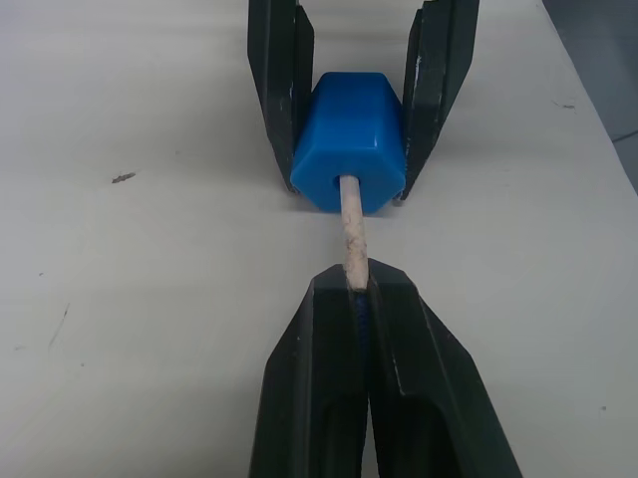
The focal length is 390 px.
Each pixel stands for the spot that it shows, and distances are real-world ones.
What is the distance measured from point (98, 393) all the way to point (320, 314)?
6.6cm

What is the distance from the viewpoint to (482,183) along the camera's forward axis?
0.417ft

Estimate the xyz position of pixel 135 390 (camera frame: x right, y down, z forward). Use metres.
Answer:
(-0.045, 0.038, 0.096)

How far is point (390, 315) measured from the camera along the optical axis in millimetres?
69

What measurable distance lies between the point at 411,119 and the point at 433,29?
22 mm

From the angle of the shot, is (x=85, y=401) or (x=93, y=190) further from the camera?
(x=93, y=190)

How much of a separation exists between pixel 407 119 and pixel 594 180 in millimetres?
74

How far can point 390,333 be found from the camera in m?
0.065

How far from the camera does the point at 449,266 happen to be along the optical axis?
11.2 centimetres

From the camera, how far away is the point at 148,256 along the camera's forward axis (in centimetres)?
11.6

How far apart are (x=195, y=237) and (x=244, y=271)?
0.79 inches

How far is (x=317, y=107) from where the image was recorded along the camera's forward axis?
0.362ft

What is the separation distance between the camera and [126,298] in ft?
0.359

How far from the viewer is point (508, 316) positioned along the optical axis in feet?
0.343

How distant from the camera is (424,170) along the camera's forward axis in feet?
0.426

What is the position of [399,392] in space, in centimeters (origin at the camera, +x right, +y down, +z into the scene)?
(1.2, 2.3, 5.8)

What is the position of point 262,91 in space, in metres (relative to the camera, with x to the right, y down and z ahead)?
(-0.015, -0.040, 0.107)

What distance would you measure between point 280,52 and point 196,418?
0.095 meters

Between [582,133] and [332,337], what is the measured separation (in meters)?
0.134

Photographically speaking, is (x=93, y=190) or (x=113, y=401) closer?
(x=113, y=401)
